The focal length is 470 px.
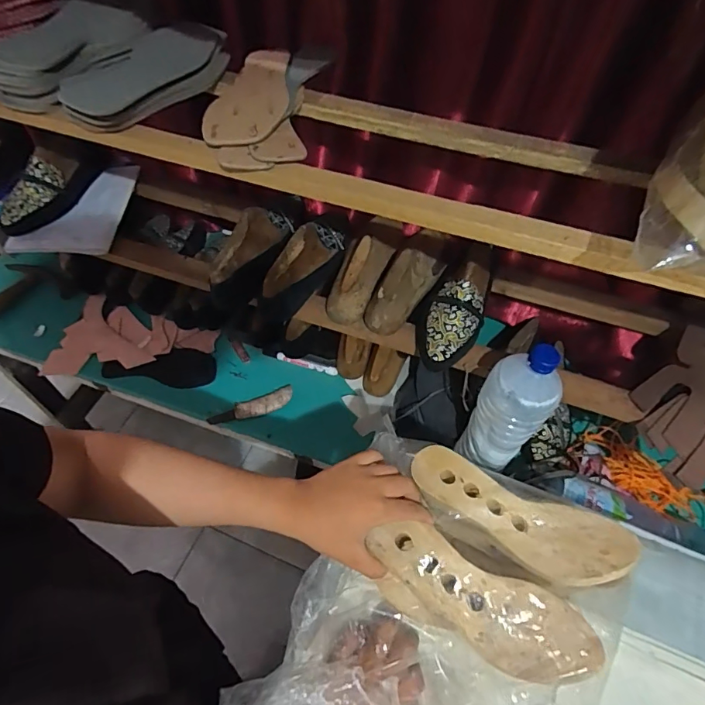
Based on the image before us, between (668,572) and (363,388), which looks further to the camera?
(363,388)

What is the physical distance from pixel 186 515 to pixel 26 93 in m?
0.465

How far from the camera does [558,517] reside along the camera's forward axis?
0.499 meters

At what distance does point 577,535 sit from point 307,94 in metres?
0.598

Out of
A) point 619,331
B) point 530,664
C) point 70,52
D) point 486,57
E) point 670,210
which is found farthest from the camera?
point 619,331

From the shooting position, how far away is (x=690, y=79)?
21.37 inches

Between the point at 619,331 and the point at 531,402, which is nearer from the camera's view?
the point at 531,402

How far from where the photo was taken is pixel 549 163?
0.549m

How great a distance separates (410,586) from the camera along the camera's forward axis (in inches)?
17.20

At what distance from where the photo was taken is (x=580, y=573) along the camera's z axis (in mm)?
451

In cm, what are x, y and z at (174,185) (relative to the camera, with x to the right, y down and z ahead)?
(-32.4, -30.4, 84.7)

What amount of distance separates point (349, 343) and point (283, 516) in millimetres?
431

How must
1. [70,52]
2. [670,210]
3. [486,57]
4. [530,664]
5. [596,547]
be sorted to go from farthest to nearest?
[486,57] > [70,52] > [596,547] > [530,664] > [670,210]

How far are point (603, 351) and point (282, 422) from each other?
0.564 m

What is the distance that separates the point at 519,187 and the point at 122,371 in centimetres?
72.4

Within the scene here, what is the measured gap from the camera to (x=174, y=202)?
809 millimetres

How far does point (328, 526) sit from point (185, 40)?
1.952 ft

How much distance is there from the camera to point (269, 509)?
0.411 metres

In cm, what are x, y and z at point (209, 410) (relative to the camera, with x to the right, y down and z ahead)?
(-24.9, 10.0, 80.9)

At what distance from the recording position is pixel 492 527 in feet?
1.567

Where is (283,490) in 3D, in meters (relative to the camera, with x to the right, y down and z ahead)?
(-0.063, 0.126, 0.425)

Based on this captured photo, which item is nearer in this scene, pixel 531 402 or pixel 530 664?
pixel 530 664

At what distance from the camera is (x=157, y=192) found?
0.815 metres
